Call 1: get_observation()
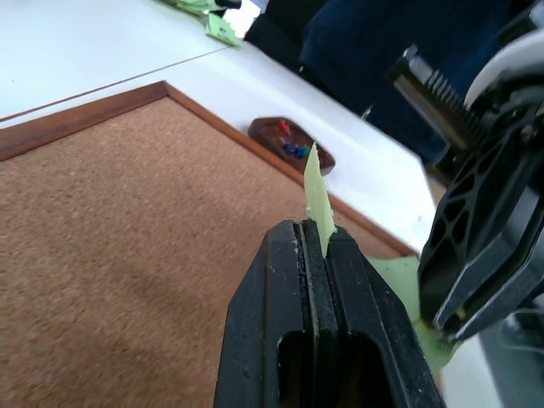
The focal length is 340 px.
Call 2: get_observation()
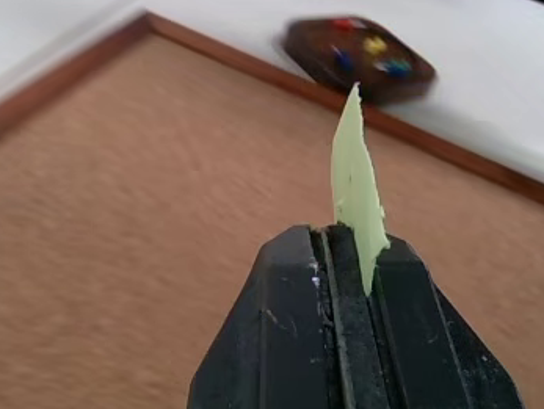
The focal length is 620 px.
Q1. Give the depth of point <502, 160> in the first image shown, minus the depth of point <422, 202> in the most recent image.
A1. -20.6 cm

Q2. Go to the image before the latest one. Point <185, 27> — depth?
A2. around 51.6 cm

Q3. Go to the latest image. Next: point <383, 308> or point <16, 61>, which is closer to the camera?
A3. point <383, 308>

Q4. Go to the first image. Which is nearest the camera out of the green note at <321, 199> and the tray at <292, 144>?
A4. the green note

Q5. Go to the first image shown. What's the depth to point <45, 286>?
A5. around 13.7 cm

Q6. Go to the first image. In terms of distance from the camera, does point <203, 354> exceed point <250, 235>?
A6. nope

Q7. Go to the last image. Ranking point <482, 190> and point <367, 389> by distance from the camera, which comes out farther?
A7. point <482, 190>

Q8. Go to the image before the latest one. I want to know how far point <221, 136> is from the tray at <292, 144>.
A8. around 8.8 cm

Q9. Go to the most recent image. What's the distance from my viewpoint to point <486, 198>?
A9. around 33.0 cm

